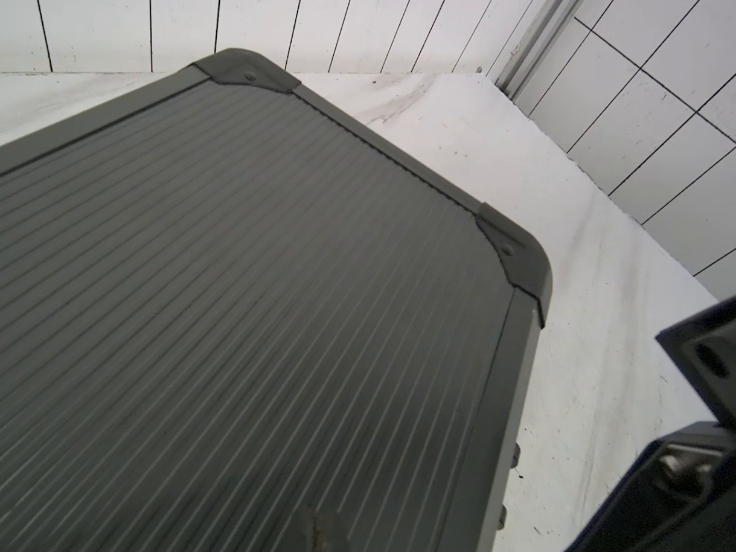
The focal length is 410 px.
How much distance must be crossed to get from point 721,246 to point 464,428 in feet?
1.79

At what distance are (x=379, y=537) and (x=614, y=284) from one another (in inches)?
14.80

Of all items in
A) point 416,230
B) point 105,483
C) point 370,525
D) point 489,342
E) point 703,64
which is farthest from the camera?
point 703,64

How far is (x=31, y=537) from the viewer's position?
0.256 feet

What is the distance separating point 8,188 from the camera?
0.419 ft

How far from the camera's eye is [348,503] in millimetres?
117

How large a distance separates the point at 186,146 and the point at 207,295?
0.08m

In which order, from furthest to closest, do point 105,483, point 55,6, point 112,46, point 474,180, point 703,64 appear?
point 703,64 → point 474,180 → point 112,46 → point 55,6 → point 105,483

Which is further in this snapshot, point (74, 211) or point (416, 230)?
point (416, 230)

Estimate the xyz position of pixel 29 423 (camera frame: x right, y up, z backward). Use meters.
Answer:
(-0.087, -0.036, -0.090)

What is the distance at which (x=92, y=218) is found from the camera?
13.4 centimetres

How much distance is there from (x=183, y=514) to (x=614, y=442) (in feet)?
0.96

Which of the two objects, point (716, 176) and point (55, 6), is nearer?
point (55, 6)

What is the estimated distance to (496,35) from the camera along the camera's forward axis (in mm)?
597

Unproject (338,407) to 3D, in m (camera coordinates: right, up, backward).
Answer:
(-0.010, -0.041, -0.133)

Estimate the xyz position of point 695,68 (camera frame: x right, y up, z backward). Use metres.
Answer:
(0.356, 0.216, -0.535)

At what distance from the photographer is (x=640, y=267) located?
18.01 inches

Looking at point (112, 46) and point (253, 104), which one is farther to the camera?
point (112, 46)

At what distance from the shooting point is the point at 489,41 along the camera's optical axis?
1.972 feet

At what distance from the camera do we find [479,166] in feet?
1.46

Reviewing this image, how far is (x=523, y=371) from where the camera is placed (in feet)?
0.62

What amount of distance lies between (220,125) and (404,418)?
0.16 m

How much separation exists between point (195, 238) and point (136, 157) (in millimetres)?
50
